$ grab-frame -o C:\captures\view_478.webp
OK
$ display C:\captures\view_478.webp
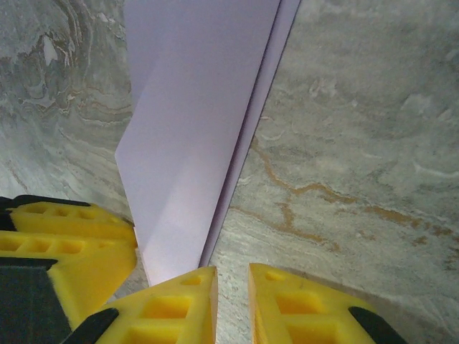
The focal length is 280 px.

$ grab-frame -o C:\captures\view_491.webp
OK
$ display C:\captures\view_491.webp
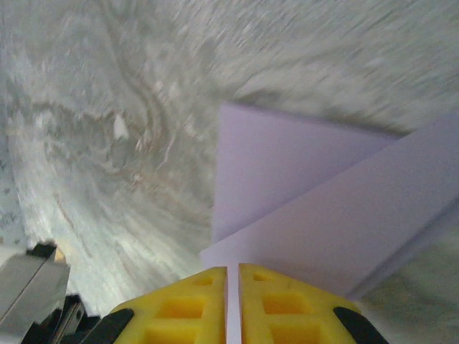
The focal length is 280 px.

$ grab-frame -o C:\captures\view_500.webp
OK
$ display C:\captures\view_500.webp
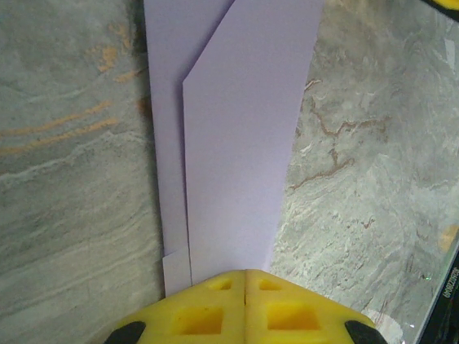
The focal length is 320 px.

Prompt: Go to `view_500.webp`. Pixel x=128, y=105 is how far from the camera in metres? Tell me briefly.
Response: Close to 0.068 meters.

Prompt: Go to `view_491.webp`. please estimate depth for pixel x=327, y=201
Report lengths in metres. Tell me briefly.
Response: About 0.089 meters.

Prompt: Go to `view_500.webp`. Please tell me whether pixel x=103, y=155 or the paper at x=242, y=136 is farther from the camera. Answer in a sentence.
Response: The paper at x=242, y=136 is further.

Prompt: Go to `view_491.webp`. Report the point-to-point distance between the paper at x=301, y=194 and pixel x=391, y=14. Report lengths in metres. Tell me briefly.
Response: About 0.057 meters apart.

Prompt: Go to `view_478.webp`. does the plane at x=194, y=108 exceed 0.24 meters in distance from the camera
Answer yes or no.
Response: No.

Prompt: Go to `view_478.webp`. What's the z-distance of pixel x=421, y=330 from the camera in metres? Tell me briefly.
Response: Roughly 0.073 meters from the viewpoint.

